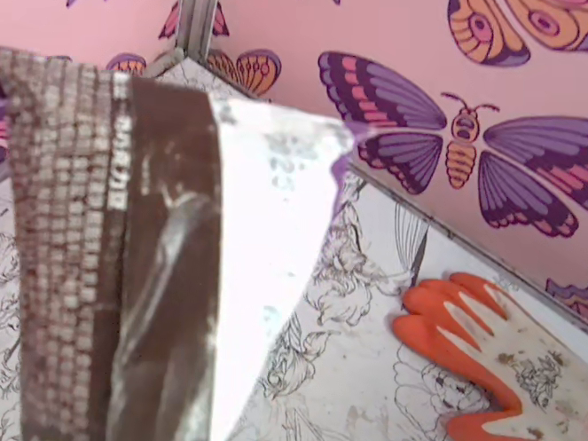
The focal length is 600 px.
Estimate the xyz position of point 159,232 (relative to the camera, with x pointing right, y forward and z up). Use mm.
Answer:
(-17, 73, -1)

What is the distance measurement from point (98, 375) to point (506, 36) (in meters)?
0.593

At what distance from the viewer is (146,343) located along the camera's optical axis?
2.75 inches

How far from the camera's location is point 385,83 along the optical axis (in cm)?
69.3

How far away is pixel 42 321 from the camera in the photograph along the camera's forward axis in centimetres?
6.9

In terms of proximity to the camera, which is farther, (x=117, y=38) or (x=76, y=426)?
(x=117, y=38)

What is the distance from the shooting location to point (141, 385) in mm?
69

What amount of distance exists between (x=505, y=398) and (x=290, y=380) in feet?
0.567

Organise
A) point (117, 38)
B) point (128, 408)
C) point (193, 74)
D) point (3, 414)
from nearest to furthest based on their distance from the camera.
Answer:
point (128, 408) → point (3, 414) → point (117, 38) → point (193, 74)

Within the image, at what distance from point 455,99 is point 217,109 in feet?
1.996

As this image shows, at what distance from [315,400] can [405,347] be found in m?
0.102

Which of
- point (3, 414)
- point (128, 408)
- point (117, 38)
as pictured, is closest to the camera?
point (128, 408)

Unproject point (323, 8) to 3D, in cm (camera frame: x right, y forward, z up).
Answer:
(2.4, 68.2, 21.7)

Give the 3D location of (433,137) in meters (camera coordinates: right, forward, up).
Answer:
(0.135, 0.697, 0.084)

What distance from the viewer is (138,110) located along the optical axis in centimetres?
7.7

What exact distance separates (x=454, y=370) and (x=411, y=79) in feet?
0.903

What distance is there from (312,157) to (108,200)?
0.030 m

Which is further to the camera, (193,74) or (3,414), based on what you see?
(193,74)

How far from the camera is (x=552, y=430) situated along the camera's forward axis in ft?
1.822

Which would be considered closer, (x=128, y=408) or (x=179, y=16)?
(x=128, y=408)

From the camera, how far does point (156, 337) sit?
0.070m

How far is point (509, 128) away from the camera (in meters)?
0.648

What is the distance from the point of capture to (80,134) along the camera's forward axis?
0.243 ft
